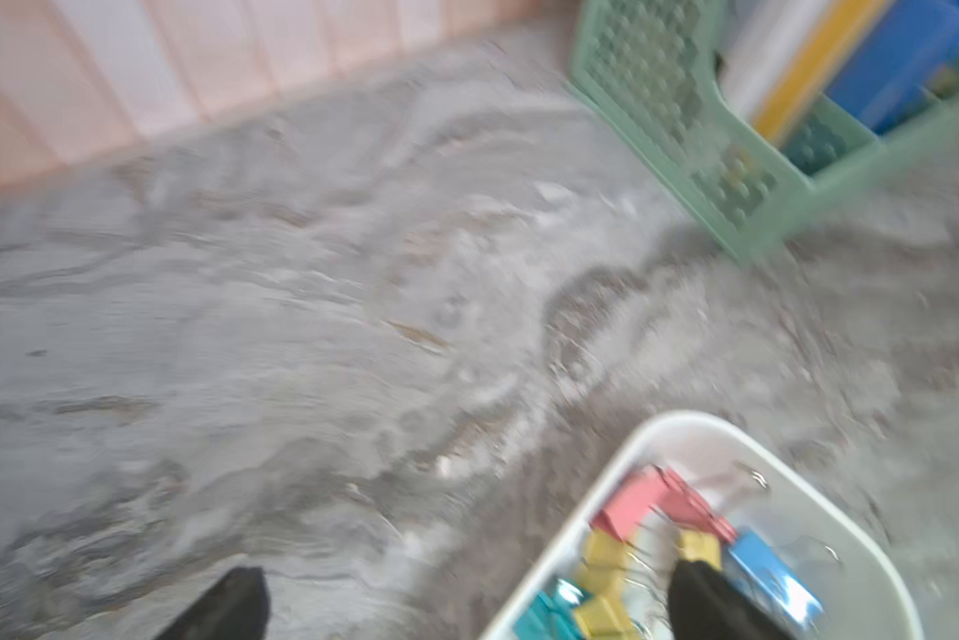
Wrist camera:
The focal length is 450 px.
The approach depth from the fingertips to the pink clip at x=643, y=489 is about 15 centimeters.
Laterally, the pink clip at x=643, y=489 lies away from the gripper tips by 11 centimeters right.
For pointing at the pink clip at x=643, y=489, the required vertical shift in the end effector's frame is down.
